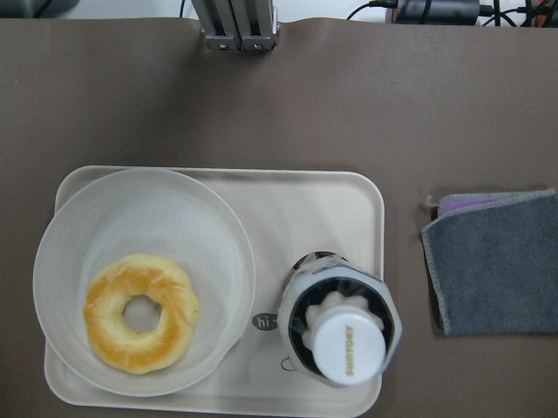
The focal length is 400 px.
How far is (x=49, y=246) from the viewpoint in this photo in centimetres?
37.0

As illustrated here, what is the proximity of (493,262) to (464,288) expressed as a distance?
3.6 cm

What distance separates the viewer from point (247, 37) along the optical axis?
1.228 feet

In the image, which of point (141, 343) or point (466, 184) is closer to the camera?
point (141, 343)

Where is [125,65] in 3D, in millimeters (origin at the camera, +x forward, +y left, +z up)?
(404, 155, 143)

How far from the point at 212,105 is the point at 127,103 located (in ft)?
0.279

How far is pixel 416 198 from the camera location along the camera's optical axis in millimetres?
383

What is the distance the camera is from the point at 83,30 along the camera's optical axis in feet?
1.342

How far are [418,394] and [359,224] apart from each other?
0.164 meters

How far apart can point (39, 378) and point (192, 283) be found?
175 millimetres

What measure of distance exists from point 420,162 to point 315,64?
14.0 centimetres

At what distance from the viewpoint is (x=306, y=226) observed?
0.383 metres

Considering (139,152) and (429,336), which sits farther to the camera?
(139,152)

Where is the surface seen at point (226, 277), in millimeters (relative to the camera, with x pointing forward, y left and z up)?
(379, 51, -66)

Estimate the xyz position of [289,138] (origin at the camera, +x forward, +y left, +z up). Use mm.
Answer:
(392, -10, 68)

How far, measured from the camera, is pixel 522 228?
0.367 meters

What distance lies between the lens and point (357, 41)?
39.6 cm

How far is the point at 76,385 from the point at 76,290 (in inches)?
3.55

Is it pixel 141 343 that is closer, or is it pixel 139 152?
pixel 141 343

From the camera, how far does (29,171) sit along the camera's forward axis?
0.401 metres

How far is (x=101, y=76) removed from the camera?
40.5 centimetres
